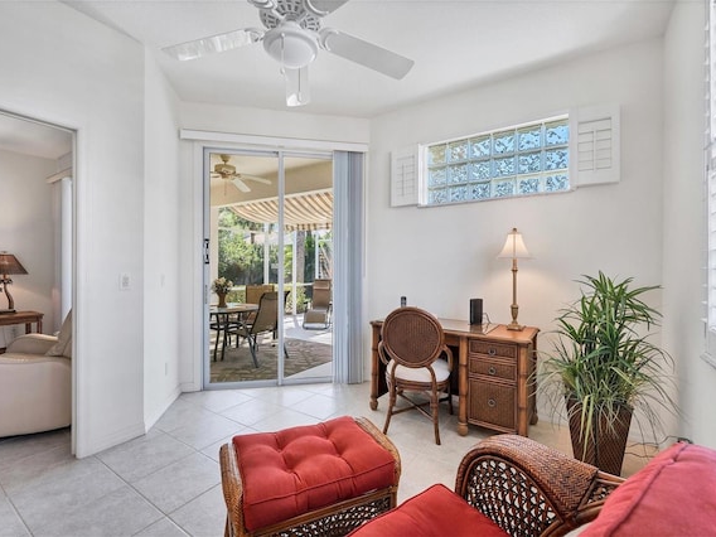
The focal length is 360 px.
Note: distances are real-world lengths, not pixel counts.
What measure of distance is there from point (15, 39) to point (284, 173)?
214cm

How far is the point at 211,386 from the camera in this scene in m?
3.55

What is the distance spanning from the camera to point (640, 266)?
2.51 meters

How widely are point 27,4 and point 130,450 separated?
2715 millimetres

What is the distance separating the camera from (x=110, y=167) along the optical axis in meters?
2.39

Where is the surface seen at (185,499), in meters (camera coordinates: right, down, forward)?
(-0.89, 1.20, 1.85)

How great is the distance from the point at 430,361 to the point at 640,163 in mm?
2011

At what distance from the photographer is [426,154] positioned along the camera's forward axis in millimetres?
3529

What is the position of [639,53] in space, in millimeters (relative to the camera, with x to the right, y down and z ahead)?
(1958, -1495, 2491)

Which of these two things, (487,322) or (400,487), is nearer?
(400,487)

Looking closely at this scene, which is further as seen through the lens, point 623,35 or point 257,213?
point 257,213

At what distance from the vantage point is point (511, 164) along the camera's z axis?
305cm

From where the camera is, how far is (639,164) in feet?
8.20

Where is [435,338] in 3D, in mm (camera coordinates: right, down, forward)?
(532, 479, 2453)

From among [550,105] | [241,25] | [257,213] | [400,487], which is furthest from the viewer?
[257,213]

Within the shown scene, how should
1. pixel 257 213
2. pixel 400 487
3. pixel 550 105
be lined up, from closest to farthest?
pixel 400 487 < pixel 550 105 < pixel 257 213

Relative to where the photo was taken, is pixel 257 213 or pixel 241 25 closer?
pixel 241 25

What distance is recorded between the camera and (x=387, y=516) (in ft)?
3.63

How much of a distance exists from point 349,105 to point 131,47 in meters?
1.82

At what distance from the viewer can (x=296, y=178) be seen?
12.7 ft

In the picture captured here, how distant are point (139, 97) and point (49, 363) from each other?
1975 mm

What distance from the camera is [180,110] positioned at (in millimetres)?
3425

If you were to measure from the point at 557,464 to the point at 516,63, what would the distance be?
283 centimetres
